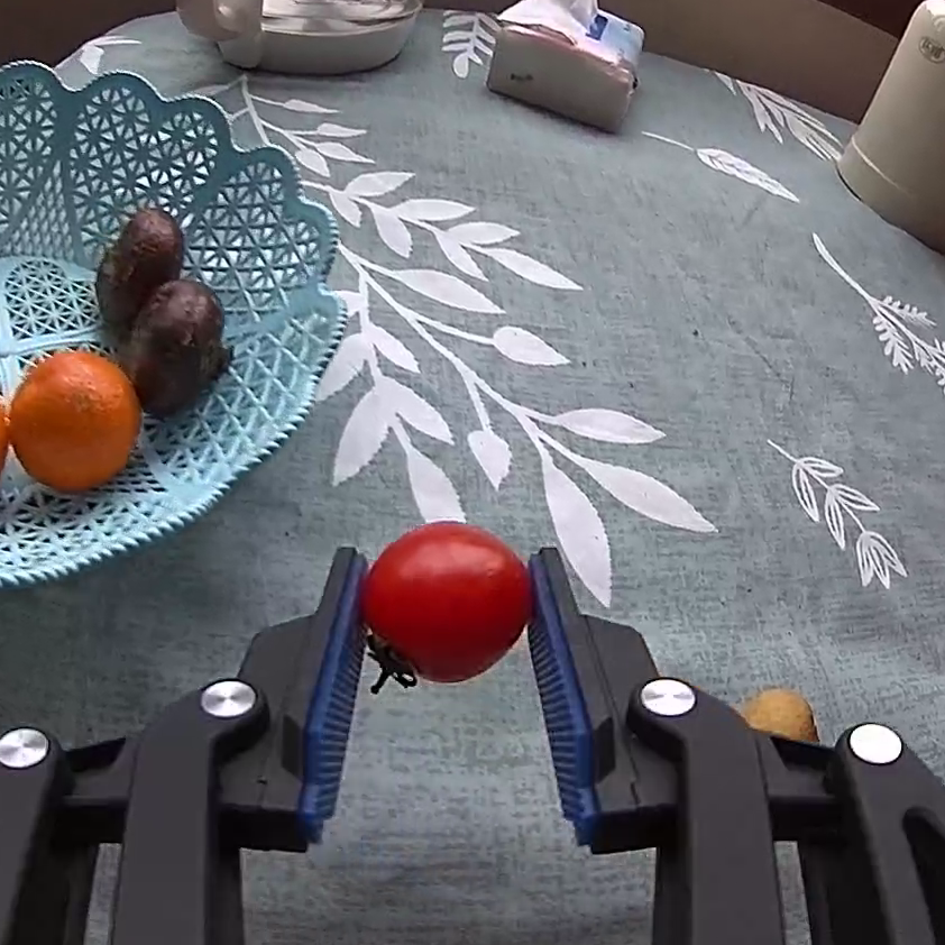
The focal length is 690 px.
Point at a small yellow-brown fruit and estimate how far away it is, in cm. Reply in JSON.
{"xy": [782, 713], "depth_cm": 15.1}
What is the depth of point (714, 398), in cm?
26.3
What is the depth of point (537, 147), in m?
0.363
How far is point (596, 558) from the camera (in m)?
0.203
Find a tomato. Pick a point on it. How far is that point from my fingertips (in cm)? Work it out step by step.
Where the fingertips would meet: at (441, 578), depth: about 13.1 cm
Tomato: at (446, 596), depth: about 10.6 cm
Forward = object depth - fingertip depth = 10.6 - 13.1 = -2.5 cm
Right of the fingertips: about 0.1 cm
Down from the fingertips: about -0.4 cm
Total distance = sqrt(forward^2 + right^2 + down^2) = sqrt((-2.5)^2 + 0.1^2 + (-0.4)^2) = 2.5 cm
